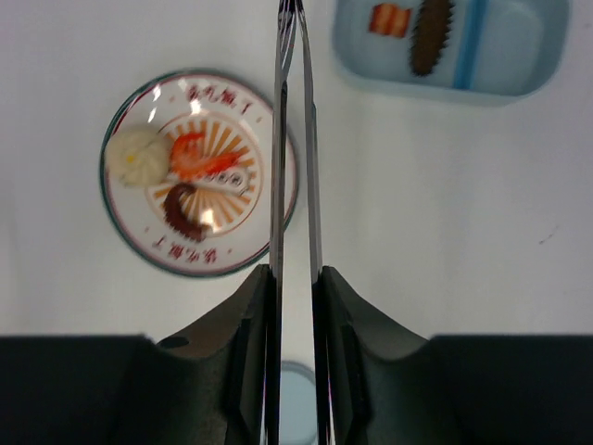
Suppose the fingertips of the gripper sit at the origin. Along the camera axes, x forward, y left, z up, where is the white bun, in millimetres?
(180, 146, 83)

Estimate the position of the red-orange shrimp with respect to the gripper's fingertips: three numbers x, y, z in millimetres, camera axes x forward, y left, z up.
(210, 98, 87)

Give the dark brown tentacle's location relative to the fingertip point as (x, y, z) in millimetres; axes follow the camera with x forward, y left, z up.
(219, 124, 32)

